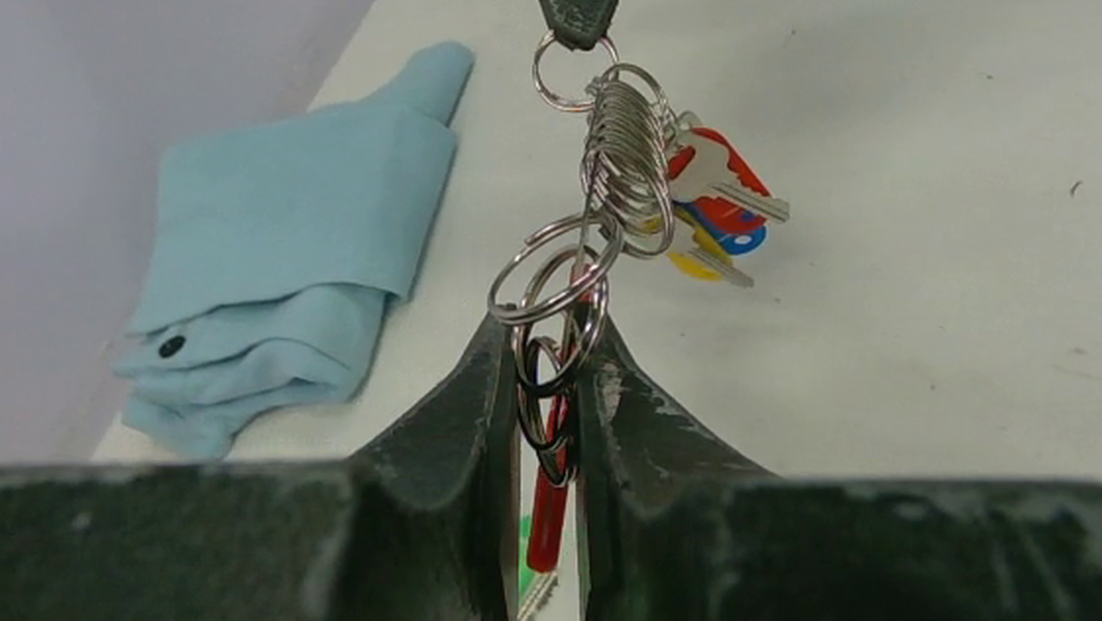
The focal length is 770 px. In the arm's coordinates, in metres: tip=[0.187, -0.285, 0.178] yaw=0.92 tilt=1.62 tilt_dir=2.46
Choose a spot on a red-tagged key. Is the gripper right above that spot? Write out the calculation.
Red-tagged key: at (714, 181)
Going straight down, the gripper lands at: (837, 561)
Offset right in the picture ≈ 0.018 m (measured in the arm's xy plane; from this camera angle, the point appears left of the landing spot)
Offset up in the picture ≈ 0.078 m
Picture right, in the arm's axes = (cos(yaw), sin(yaw)) = (cos(0.92), sin(0.92)) = (0.606, 0.796)
Picture up, in the arm's axes = (-sin(yaw), cos(yaw)) = (-0.796, 0.606)
Move = offset right * picture right + offset up * picture up = 0.018 * (0.606, 0.796) + 0.078 * (-0.796, 0.606) = (-0.051, 0.062) m
Goal = tip + move = (0.187, -0.285) + (-0.051, 0.062) = (0.136, -0.223) m
Length of the move = sqrt((-0.051)^2 + 0.062^2) = 0.080 m
Lined up (within 0.02 m)? 0.080 >= 0.02, so no
